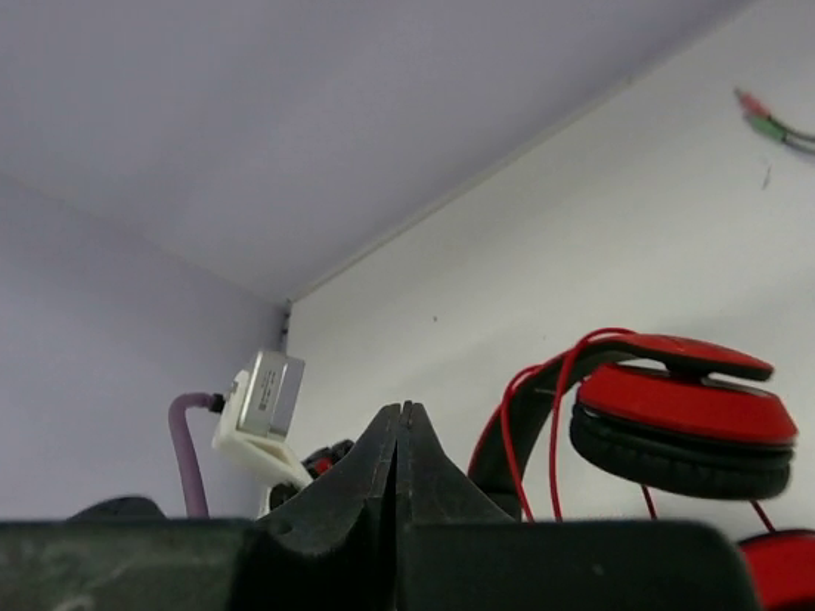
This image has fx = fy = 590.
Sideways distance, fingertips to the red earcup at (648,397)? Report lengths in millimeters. 89 millimeters to the right
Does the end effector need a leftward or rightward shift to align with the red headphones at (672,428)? Right
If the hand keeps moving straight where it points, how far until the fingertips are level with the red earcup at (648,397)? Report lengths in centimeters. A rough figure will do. ~4 centimeters
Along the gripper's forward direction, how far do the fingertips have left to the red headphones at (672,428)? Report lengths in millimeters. ~28 millimeters
